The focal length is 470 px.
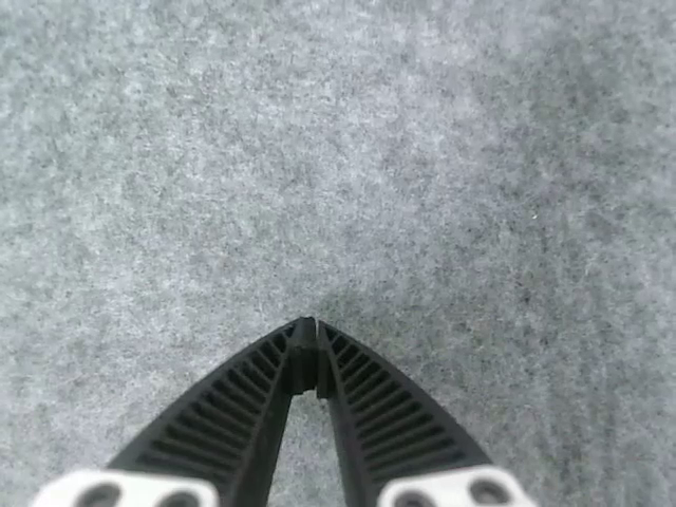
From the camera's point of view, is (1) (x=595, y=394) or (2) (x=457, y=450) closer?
(2) (x=457, y=450)

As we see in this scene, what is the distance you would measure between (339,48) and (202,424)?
0.117 meters

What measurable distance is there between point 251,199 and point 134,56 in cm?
6.0

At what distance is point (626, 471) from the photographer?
134 millimetres

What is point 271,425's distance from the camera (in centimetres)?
9.6

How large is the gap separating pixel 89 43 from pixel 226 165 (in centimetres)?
6.0

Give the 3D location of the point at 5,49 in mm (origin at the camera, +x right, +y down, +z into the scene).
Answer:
(-110, -66, 152)

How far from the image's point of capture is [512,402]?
137 millimetres

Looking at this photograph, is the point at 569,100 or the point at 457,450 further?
the point at 569,100

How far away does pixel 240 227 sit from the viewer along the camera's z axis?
144 mm

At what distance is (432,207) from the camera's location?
0.471 ft

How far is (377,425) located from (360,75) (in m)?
0.106

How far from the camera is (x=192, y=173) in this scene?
14.7cm

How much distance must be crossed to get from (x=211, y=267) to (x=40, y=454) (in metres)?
0.073

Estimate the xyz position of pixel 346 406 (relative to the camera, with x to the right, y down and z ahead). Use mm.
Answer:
(0, 30, 95)

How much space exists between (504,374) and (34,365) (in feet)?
0.451

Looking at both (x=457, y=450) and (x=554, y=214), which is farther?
(x=554, y=214)

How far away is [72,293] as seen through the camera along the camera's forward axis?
143 mm

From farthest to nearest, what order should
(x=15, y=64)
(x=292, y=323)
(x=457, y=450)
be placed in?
(x=15, y=64) > (x=292, y=323) > (x=457, y=450)

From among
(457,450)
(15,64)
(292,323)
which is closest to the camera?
(457,450)

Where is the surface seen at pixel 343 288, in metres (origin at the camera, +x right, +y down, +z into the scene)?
(-0.001, 0.010, 0.141)

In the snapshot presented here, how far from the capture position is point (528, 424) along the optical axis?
5.35 inches

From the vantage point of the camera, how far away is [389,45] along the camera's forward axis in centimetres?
15.0
